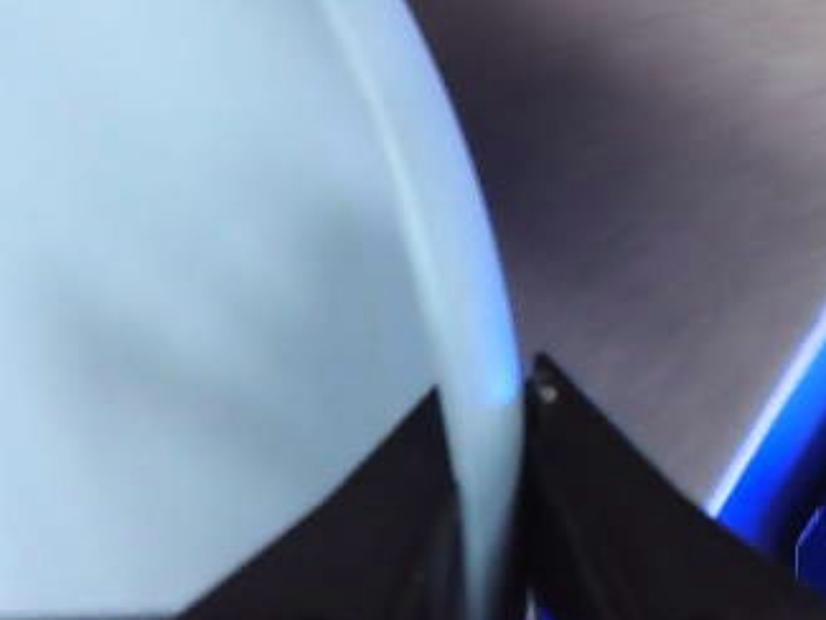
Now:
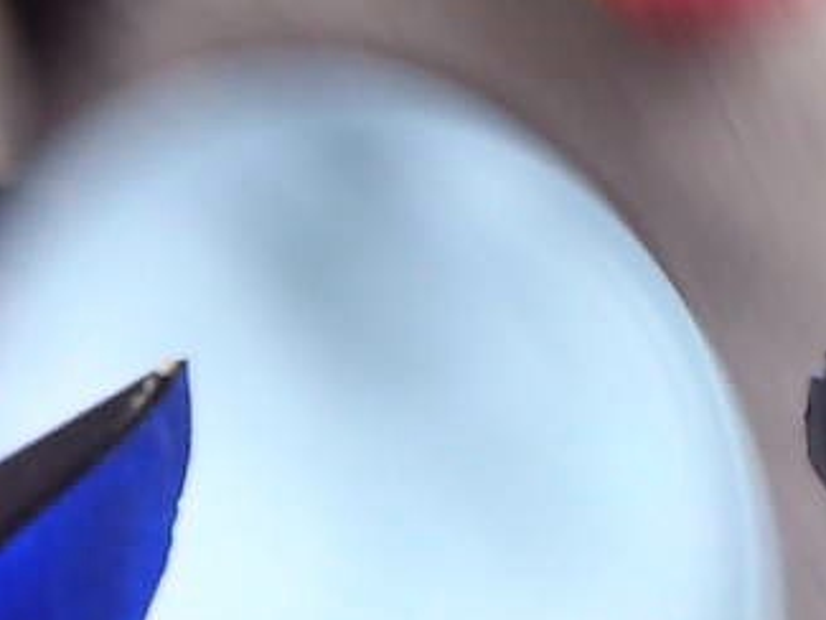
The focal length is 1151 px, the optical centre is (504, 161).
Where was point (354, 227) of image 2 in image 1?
hidden
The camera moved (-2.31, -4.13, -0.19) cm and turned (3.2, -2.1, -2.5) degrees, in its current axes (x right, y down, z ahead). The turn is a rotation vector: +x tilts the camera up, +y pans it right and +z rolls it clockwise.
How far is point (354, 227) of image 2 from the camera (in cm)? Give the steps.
Same point in image 1: hidden, so can't triangulate
Estimated depth ~ 28.8 cm
